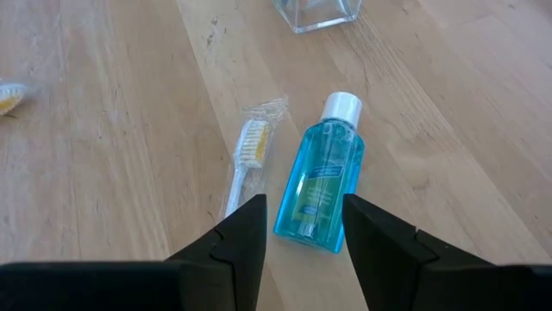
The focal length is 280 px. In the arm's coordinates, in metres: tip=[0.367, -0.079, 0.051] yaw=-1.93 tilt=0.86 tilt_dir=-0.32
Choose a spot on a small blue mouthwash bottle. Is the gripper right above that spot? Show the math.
Small blue mouthwash bottle: at (316, 183)
Spot straight below the gripper: (301, 224)
Offset right in the image ≈ 0.008 m
Offset up in the image ≈ 0.020 m
Image right, in the arm's axes = (cos(yaw), sin(yaw)) = (cos(-1.93), sin(-1.93)) = (-0.352, -0.936)
Image up, in the arm's axes = (-sin(yaw), cos(yaw)) = (0.936, -0.352)
Move = offset right * image right + offset up * image up = 0.008 * (-0.352, -0.936) + 0.020 * (0.936, -0.352) = (0.016, -0.015) m
Target = tip + move = (0.367, -0.079) + (0.016, -0.015) = (0.383, -0.094) m
Distance to move = sqrt(0.016^2 + (-0.015)^2) = 0.022 m
Lined up (within 0.02 m)? 0.022 >= 0.02, so no
